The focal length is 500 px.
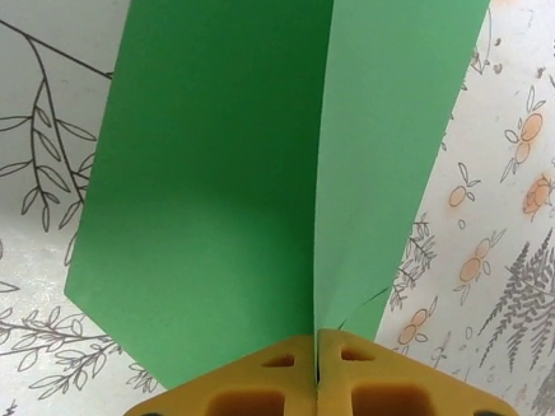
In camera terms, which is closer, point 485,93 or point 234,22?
point 234,22

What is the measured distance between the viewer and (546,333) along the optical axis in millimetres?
288

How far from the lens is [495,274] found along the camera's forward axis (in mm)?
216

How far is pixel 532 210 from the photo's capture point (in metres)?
0.210

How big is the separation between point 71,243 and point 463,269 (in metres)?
0.151

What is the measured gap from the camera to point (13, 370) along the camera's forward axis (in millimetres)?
109

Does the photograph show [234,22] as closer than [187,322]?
Yes

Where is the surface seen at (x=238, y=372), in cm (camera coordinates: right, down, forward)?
(-0.6, 2.5, 7.8)

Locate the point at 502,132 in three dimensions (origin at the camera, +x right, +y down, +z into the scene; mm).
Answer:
(79, -26, 171)

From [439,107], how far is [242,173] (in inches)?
2.70

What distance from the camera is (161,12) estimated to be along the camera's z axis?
88mm

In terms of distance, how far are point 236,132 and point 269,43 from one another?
1.9 cm

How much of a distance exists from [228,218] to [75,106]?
3.8 cm

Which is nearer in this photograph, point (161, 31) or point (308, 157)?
point (161, 31)

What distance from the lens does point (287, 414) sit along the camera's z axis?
66 mm

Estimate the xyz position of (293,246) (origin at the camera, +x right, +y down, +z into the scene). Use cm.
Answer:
(0.4, 0.9, 12.1)

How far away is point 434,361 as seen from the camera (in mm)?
219

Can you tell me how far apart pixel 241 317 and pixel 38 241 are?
0.047m

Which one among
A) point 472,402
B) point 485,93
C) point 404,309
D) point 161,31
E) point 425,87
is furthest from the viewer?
point 404,309

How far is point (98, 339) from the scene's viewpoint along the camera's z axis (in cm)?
11.7

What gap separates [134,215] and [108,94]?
0.082ft

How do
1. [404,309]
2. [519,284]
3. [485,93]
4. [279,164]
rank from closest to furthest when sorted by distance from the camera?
1. [279,164]
2. [485,93]
3. [404,309]
4. [519,284]

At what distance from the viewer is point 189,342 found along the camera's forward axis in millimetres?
124
